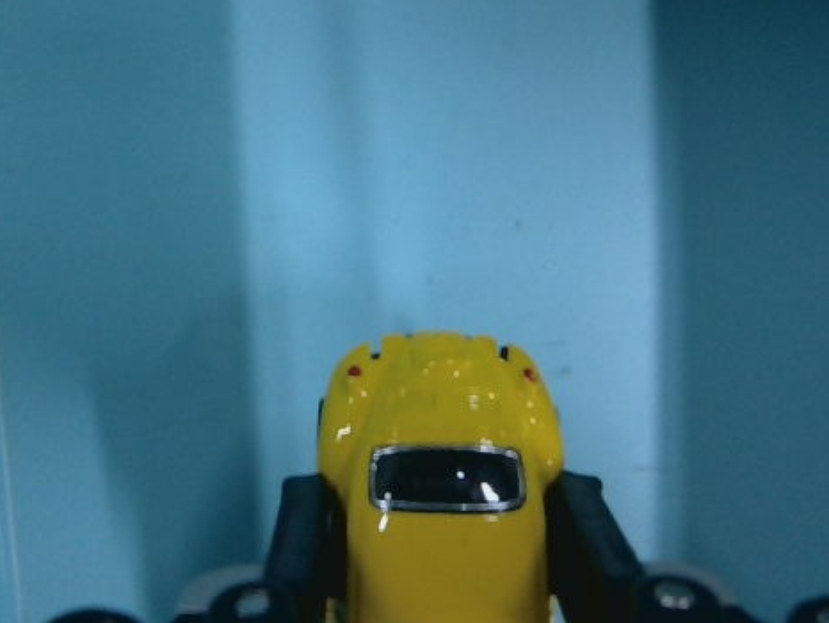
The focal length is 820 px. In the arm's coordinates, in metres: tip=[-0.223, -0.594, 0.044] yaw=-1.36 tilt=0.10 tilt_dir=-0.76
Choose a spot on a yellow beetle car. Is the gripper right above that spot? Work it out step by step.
Yellow beetle car: at (438, 429)
Where the gripper would land: (440, 529)
Error right in the picture ≈ -0.003 m
Error up in the picture ≈ 0.024 m
Picture right, in the arm's axes = (cos(yaw), sin(yaw)) = (cos(-1.36), sin(-1.36)) = (0.209, -0.978)
Picture up, in the arm's axes = (-sin(yaw), cos(yaw)) = (0.978, 0.209)
Move = error right × picture right + error up × picture up = -0.003 × (0.209, -0.978) + 0.024 × (0.978, 0.209) = (0.023, 0.008) m
New position = tip + move = (-0.223, -0.594) + (0.023, 0.008) = (-0.200, -0.586) m
Length of the move = √(0.023² + 0.008²) = 0.024 m
Lined up (within 0.02 m)? 0.024 ≥ 0.02, so no
